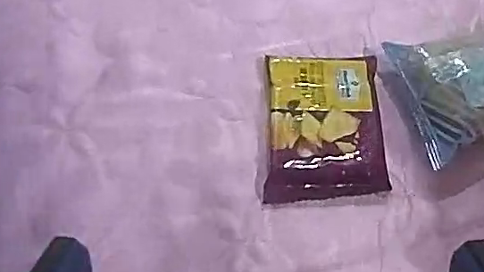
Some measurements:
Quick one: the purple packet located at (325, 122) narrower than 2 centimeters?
No.
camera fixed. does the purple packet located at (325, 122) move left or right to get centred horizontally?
Left.
